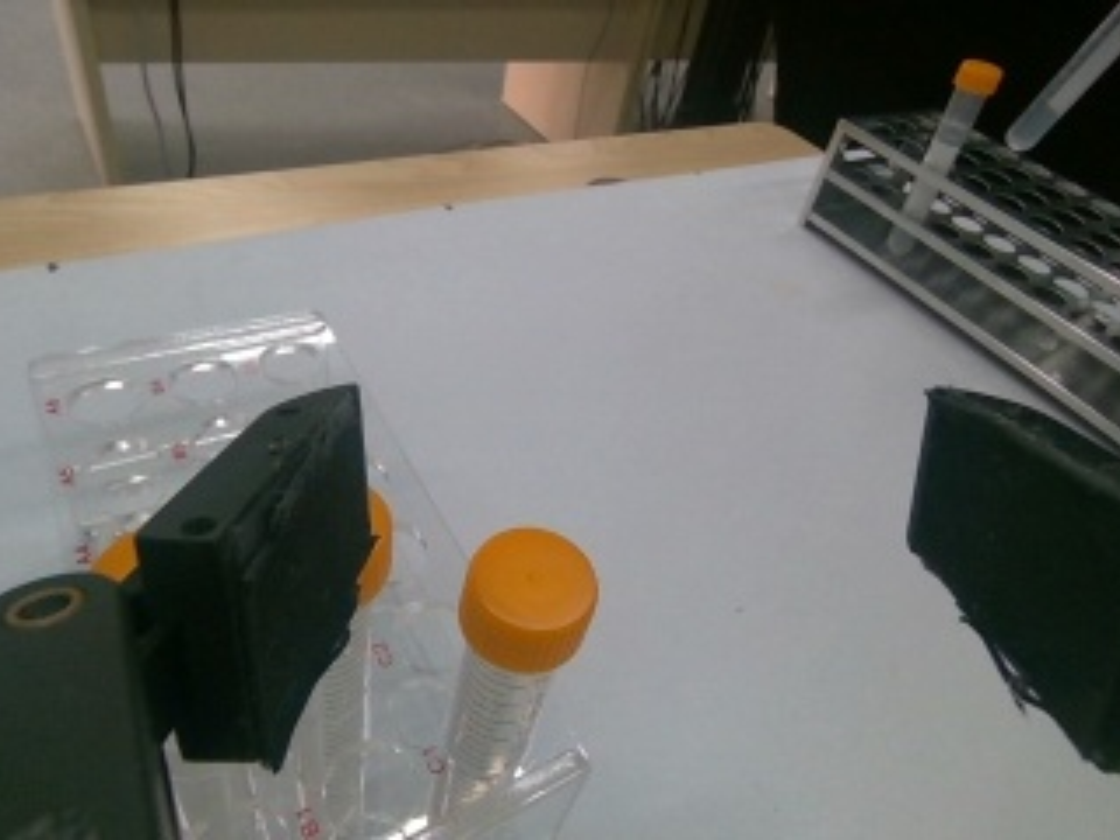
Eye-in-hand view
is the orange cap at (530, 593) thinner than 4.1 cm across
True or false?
True
